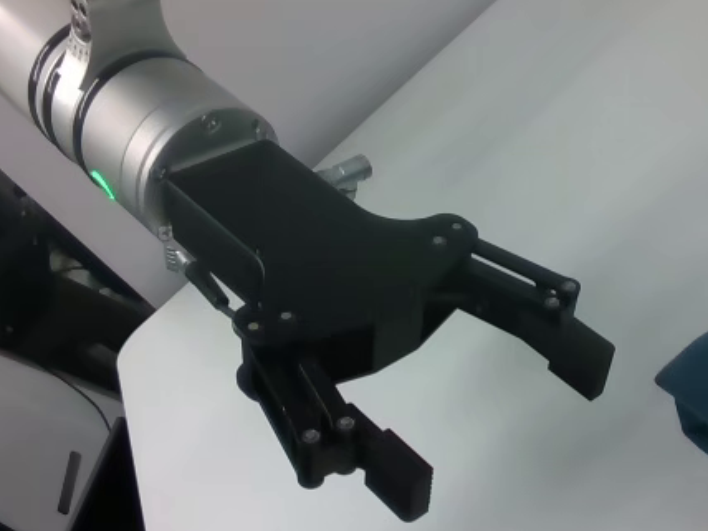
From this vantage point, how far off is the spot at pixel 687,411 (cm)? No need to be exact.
~31 cm
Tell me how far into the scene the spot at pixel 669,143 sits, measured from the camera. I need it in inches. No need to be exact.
~20 in
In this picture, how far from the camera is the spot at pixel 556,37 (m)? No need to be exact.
~0.68 m
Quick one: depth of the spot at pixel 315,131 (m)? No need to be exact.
~0.82 m
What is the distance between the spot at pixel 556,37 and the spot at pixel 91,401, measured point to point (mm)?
~1553 mm
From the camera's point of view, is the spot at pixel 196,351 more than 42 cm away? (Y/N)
Y
